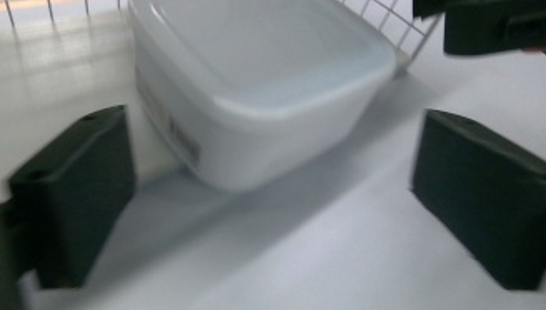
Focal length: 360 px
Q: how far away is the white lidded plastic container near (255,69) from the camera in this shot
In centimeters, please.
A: The white lidded plastic container near (255,69) sits about 15.9 cm away.
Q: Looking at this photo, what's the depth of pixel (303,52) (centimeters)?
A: Its depth is about 17.6 cm.
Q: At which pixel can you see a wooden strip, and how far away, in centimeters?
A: I can't answer that: there isn't a wooden strip in the photo.
